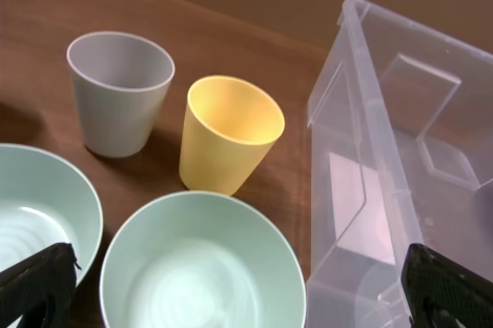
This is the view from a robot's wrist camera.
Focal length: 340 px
If someone who confuses left with right were asked to point at the object on the left here, which would they point at, the yellow cup at <234, 121> or the grey cup at <122, 68>?
=> the yellow cup
If the column index for the grey cup at <122, 68> were accidentally copied from the yellow cup at <234, 121>, would it be too large or too small, with columns numbered left to right?
=> too large
Discarding the one that sits higher in the picture, which of the yellow cup at <234, 121> or the grey cup at <122, 68> is kept?
=> the yellow cup
